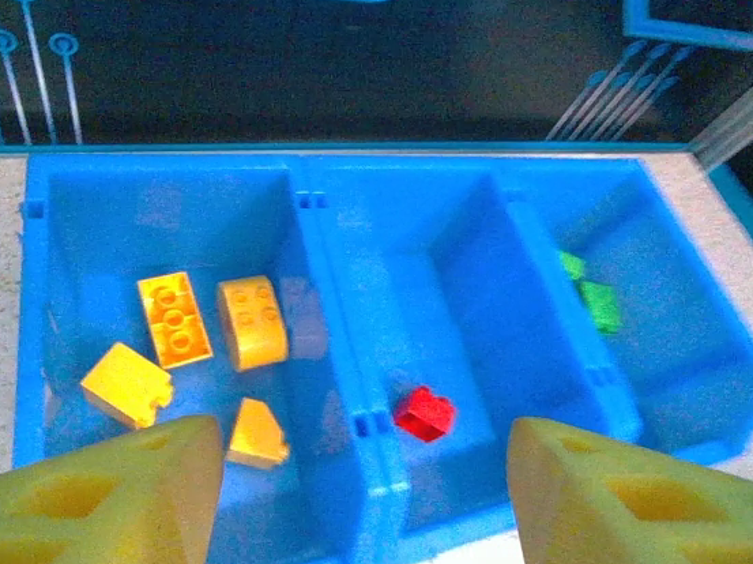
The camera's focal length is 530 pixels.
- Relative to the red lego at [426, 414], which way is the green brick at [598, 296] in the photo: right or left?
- right
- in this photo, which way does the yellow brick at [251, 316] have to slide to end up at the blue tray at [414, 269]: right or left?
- right
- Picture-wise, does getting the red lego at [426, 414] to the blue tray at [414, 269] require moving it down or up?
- up
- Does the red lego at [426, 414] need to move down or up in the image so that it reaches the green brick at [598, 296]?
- up
